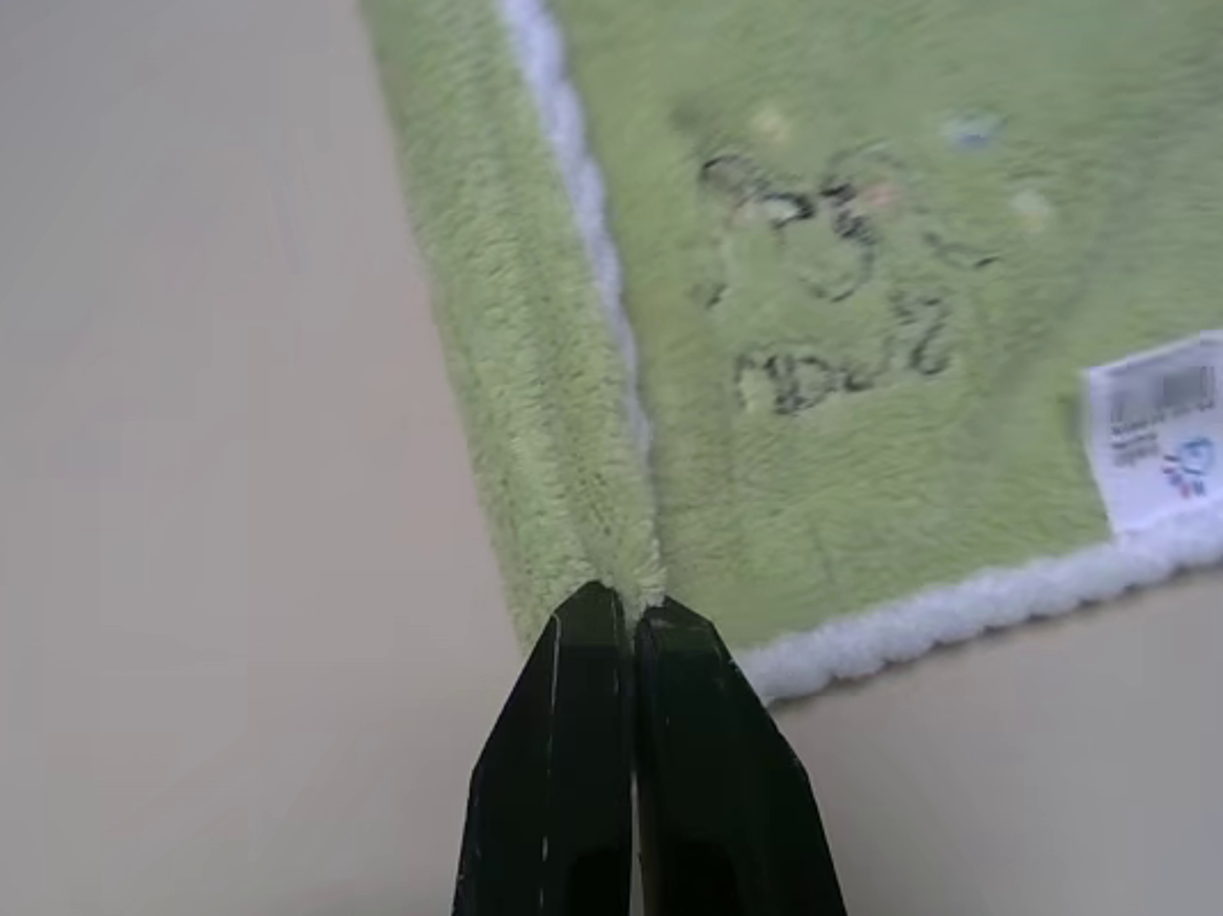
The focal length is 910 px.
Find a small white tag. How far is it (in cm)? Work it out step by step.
Pixel: (1160, 406)
Endpoints: (1147, 350), (1198, 508)
Size in the image = √((1198 − 1147)² + (508 − 350)²) = 166 px
Actual size ≈ 2.9 cm
Distance from the camera = focal length × actual size / size in the image = 910 × 2.9 / 166 = 15.9 cm
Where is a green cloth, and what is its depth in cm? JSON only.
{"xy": [894, 216], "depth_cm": 15.5}
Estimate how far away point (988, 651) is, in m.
0.150
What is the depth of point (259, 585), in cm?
13.8
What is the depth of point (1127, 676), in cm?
15.6
